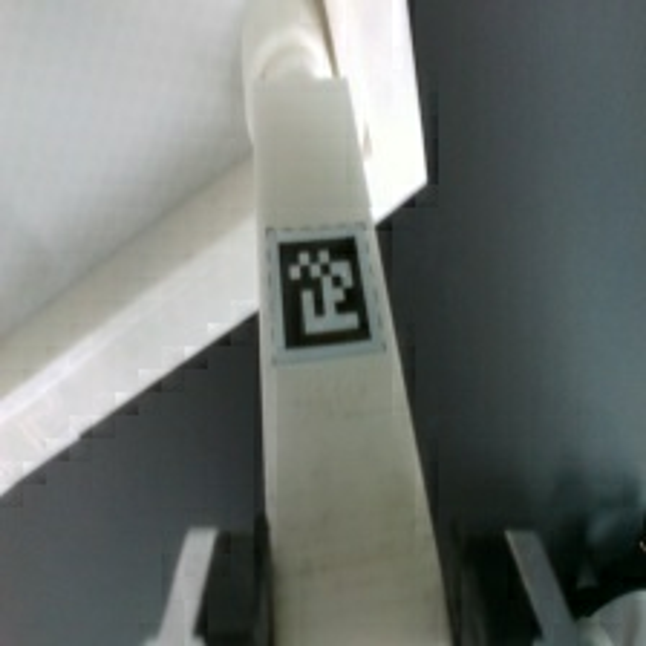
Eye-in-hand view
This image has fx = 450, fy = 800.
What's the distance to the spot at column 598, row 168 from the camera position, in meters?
0.255
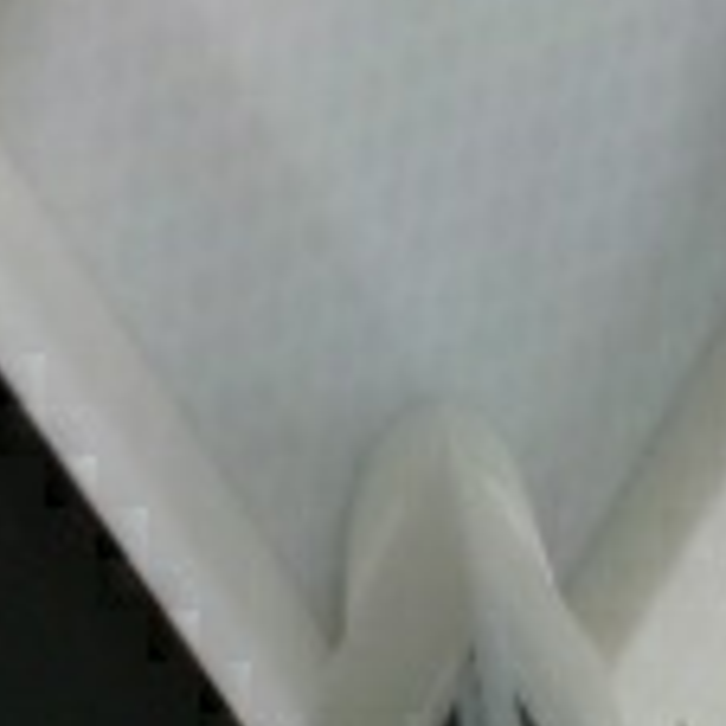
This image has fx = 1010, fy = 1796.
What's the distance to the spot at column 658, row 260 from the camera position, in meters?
0.172
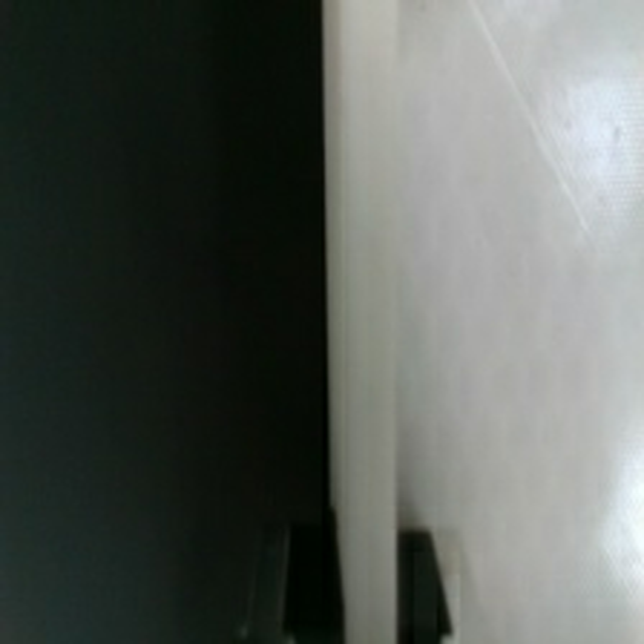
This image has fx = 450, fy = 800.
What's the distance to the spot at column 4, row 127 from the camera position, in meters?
0.104
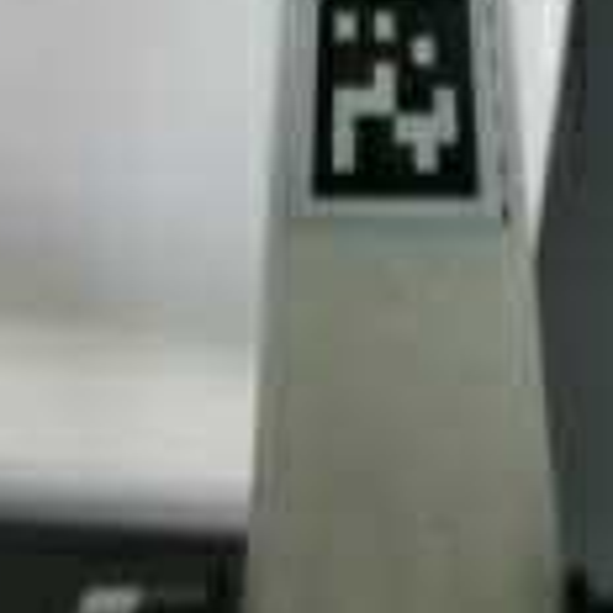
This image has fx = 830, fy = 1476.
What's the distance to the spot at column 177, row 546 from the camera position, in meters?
0.299
